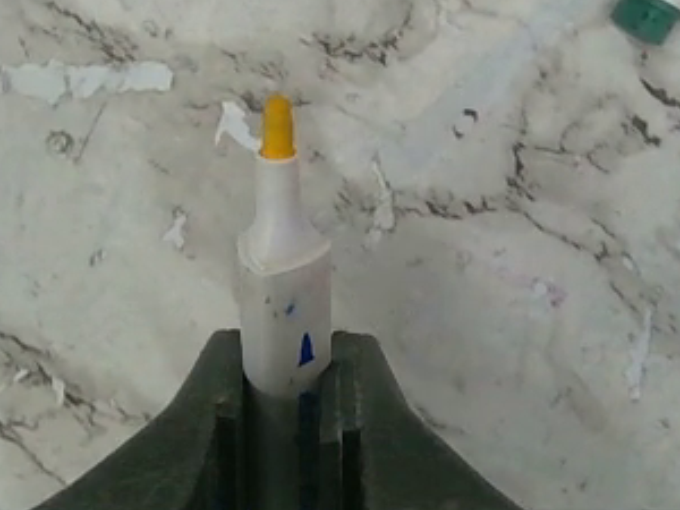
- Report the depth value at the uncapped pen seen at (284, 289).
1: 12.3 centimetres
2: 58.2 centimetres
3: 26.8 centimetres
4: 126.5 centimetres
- 1
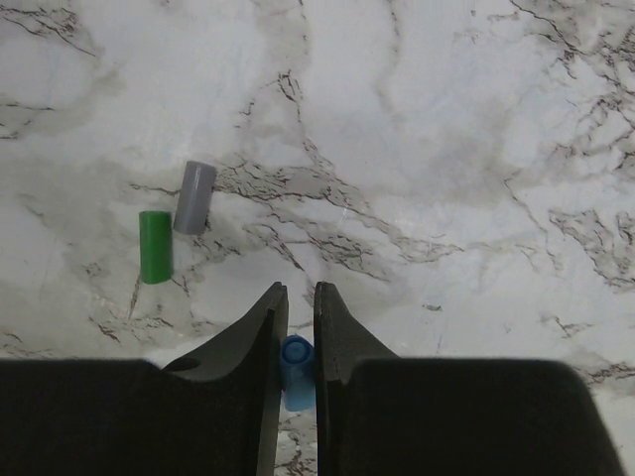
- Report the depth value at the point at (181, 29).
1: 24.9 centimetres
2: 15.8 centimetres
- 2
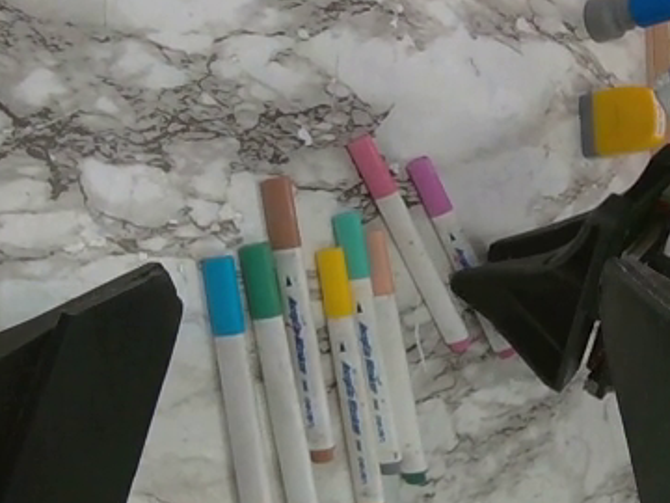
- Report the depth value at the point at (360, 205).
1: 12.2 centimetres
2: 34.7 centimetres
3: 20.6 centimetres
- 2
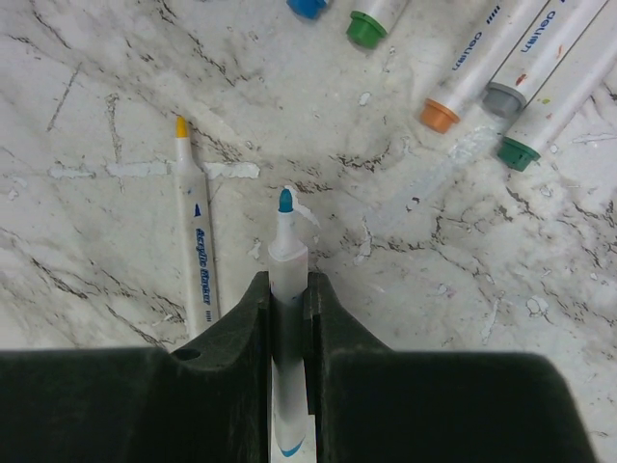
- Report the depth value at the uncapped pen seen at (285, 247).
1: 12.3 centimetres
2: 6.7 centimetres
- 1
